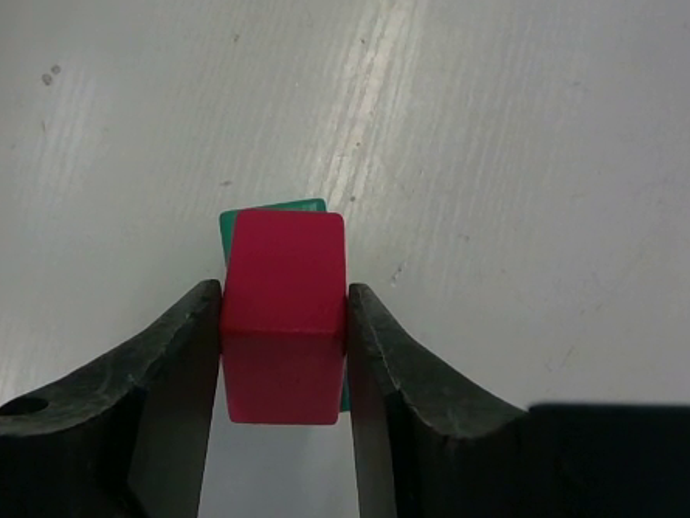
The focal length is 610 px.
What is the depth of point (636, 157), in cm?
24.6
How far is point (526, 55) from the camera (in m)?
0.247
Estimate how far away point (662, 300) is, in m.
0.244
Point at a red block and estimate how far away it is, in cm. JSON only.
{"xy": [284, 286], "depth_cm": 14.5}
